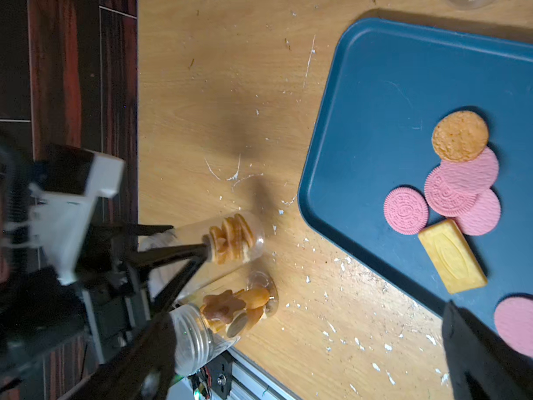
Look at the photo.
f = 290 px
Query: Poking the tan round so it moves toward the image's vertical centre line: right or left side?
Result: Right
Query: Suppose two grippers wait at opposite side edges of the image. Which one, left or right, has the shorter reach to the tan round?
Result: Right
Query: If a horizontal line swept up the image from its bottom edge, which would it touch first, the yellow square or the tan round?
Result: The yellow square
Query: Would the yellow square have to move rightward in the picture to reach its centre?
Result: No
